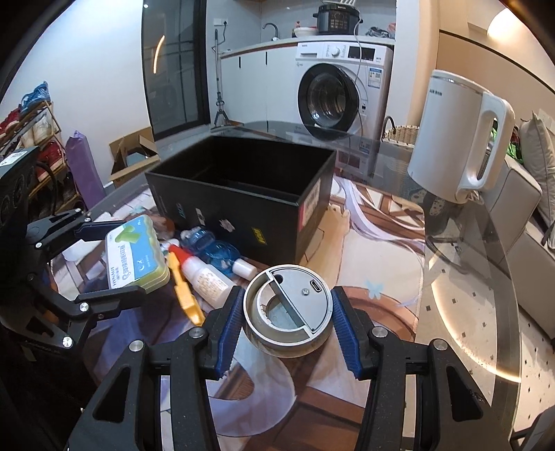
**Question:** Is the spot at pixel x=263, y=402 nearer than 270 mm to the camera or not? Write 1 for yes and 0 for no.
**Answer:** 1

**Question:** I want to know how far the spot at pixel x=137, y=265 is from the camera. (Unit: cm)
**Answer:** 13.1 cm from the camera.

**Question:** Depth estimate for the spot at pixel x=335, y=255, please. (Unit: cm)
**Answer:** It's roughly 20.6 cm from the lens.

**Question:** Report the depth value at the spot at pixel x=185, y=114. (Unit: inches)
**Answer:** 70.2 in.

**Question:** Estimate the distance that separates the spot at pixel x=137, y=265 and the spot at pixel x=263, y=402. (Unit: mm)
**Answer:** About 133 mm apart.

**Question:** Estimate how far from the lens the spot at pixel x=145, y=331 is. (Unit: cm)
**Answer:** 13.9 cm.

